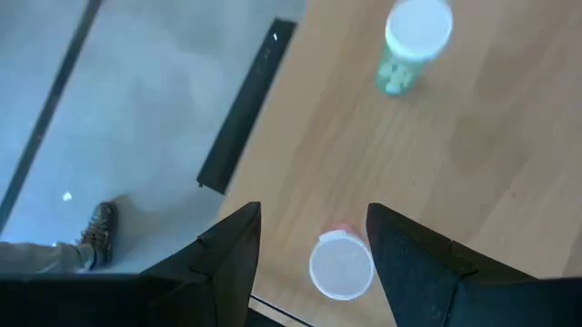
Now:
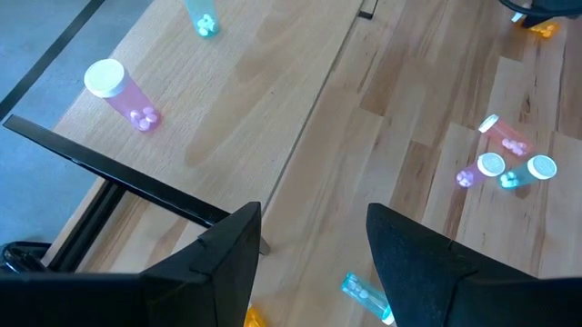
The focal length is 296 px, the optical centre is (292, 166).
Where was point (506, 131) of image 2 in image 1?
out of view
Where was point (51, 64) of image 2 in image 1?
[99, 18]
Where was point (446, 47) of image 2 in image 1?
out of view
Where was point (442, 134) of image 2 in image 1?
out of view
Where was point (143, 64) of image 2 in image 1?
[304, 146]
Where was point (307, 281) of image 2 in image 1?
out of view
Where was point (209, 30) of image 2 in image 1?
[402, 85]
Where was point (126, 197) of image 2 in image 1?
hidden
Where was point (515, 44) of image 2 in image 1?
out of view
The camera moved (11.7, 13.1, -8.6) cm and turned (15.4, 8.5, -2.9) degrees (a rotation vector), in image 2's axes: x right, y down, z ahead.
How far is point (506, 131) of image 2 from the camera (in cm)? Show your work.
In image 1: out of view, so can't triangulate
Depth by eye ~ 40.5 cm
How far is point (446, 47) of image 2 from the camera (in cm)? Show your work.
In image 1: out of view, so can't triangulate
Depth by eye ~ 45.3 cm
